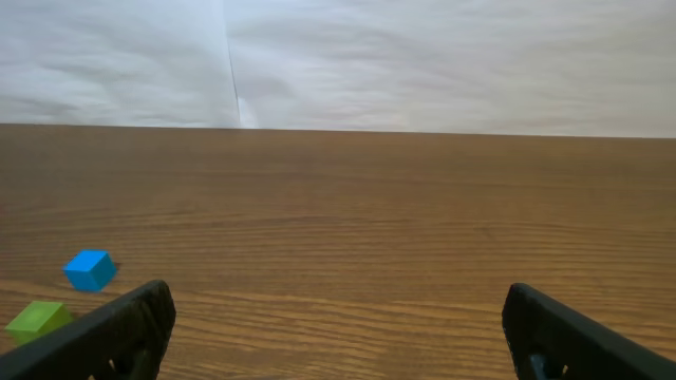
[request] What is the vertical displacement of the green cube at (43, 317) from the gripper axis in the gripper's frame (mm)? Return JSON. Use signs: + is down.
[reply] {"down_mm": 134}
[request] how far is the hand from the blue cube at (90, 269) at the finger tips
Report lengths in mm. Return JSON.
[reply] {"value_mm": 310}
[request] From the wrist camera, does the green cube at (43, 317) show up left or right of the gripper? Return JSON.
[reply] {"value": "left"}
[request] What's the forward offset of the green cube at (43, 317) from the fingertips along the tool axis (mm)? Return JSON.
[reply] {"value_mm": 110}
